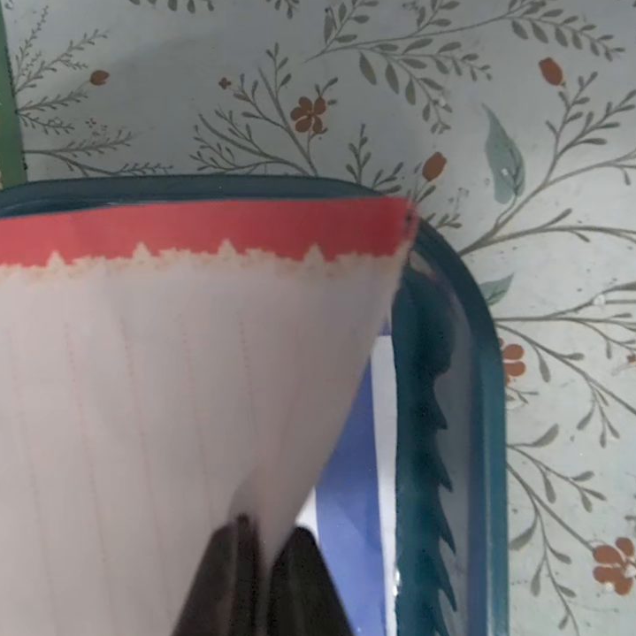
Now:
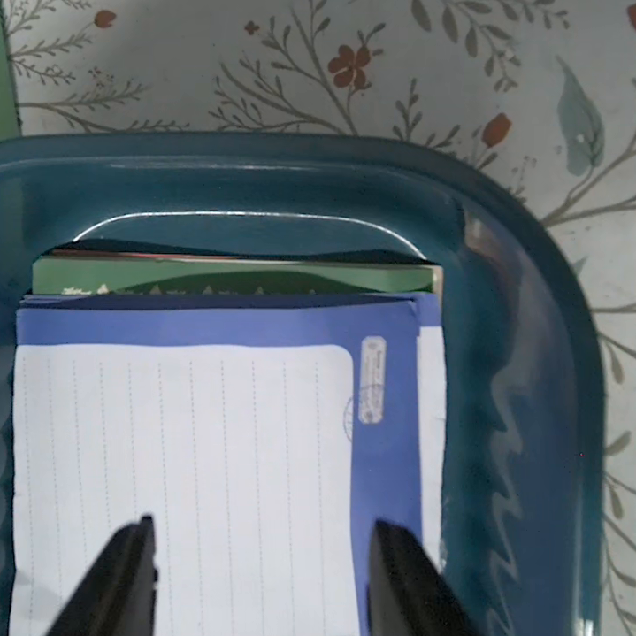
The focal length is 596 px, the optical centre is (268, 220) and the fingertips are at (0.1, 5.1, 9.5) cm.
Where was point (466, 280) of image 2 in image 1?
[409, 297]
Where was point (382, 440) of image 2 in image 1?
[344, 437]
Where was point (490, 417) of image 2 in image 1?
[434, 415]
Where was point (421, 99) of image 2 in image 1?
[369, 141]
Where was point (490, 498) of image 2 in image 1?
[436, 487]
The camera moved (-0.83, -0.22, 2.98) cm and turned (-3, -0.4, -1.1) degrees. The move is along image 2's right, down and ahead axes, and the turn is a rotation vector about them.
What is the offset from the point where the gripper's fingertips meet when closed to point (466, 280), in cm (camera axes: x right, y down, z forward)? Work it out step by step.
Same point in image 1: (409, 297)
Lens distortion: small
Without the rotation = (409, 297) rotated by (3, 0.4, 1.1) degrees = (411, 268)
Shift in x = 411 − 466 = -55 px
Pixels from centre = 411 − 268 = 143 px
Depth = (focal length × move right − pixels from centre × move ahead) / shift = (596 × (-0.83) − 143 × 2.98) / (-55) = (-494.68 − 426.14) / (-55) = -920.82 / (-55) = 16.7 cm
Right of the camera = (x − centre x) × depth / focal length = (466 − 268) × 16.7 / 596 = 5.5 cm
Down from the camera = (y − centre y) × depth / focal length = (280 − 220) × 16.7 / 596 = 1.7 cm
From the fingertips = (right, down, depth) − fingertips = (5.5, 1.7, 16.7) − (0.1, 5.1, 9.5) = (5.4, -3.4, 7.2) cm
If I closed now, would that point be between the fingertips? no
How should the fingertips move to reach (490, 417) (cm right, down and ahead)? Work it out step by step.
Same point in image 1: (434, 415)
Lens distortion: small
Without the rotation = (434, 415) rotated by (3, 0.4, 1.1) degrees = (432, 384)
Shift in x = 432 − 490 = -58 px
Pixels from centre = 432 − 268 = 164 px
Depth = (focal length × move right − pixels from centre × move ahead) / shift = (596 × (-0.83) − 164 × 2.98) / (-58) = (-494.68 − 488.72) / (-58) = -983.4 / (-58) = 17.0 cm
Right of the camera ≈ 6.3 cm
Down from the camera ≈ 5.2 cm
From the fingertips = (right, down, depth) − fingertips = (6.3, 5.2, 17.0) − (0.1, 5.1, 9.5) = (6.2, 0.1, 7.5) cm
If I closed now, would that point be between the fingertips? no
